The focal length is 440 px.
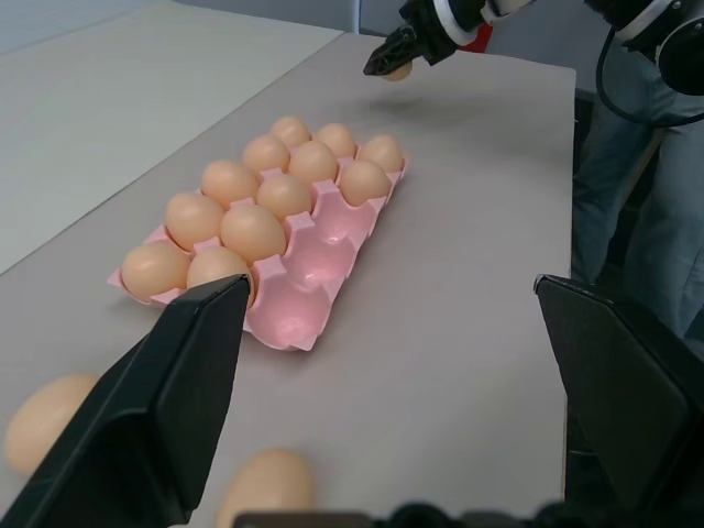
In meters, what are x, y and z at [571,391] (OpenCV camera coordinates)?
(0.046, 0.026, 0.089)

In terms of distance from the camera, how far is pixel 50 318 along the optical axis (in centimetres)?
27.2

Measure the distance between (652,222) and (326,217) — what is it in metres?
0.798

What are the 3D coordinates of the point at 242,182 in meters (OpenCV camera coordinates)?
(-0.081, -0.064, 0.322)

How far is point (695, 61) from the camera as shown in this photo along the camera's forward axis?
12.30 inches

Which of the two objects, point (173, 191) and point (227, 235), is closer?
point (227, 235)

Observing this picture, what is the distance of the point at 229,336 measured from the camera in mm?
87

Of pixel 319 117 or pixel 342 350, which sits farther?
pixel 319 117

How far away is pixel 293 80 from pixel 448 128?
0.736 ft

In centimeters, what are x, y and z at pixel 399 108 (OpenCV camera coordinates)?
(5.8, -19.0, 51.5)

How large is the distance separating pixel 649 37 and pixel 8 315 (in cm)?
50.0

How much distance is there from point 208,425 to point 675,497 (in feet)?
0.246

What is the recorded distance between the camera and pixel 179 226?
0.940ft

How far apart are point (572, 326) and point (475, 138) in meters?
0.421

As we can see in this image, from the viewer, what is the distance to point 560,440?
225mm

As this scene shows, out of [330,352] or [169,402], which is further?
[330,352]

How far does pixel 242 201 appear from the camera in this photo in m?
0.312

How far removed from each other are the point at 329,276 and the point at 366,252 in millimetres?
51

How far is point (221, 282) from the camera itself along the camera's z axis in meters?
0.092

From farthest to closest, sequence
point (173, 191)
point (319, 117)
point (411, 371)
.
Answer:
1. point (319, 117)
2. point (173, 191)
3. point (411, 371)

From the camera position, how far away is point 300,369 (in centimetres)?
25.3

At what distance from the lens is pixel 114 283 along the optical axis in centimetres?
26.2

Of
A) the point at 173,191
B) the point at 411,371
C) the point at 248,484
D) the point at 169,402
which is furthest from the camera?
the point at 173,191
